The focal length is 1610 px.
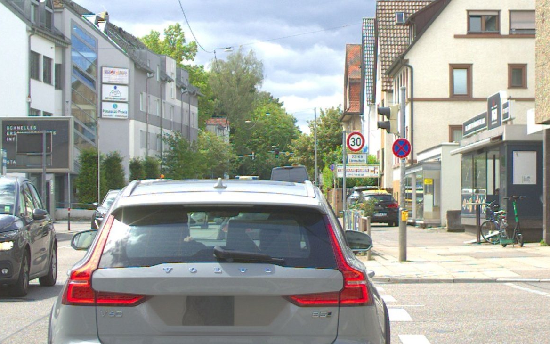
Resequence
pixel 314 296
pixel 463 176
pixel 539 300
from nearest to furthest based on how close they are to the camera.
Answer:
pixel 314 296
pixel 539 300
pixel 463 176

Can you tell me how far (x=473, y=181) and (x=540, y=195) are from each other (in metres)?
17.0

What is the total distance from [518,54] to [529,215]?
33448mm

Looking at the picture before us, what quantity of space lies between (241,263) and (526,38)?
67357 mm

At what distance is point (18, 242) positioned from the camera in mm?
20648

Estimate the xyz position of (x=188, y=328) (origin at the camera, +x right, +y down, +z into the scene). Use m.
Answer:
(-0.42, 0.76, 7.93)

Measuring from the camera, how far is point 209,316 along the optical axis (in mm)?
7929

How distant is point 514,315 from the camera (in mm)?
17549

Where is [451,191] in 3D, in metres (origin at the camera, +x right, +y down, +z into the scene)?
(7.00, 0.77, 63.83)

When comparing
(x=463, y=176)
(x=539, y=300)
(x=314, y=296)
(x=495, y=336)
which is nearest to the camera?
(x=314, y=296)

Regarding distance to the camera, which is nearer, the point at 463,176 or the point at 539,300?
the point at 539,300

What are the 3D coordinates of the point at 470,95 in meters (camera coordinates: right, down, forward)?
(9.19, -3.56, 75.78)

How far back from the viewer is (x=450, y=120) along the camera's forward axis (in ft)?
248

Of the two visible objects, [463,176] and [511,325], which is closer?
[511,325]

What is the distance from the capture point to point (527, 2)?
75.8m

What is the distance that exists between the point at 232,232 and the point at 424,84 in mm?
67466

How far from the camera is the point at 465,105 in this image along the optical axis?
7563 cm

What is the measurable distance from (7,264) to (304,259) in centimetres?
1166

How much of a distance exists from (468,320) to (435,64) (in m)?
59.2

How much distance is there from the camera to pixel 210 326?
25.8 ft

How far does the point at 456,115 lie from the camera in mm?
75613

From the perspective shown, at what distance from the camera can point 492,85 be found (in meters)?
75.7
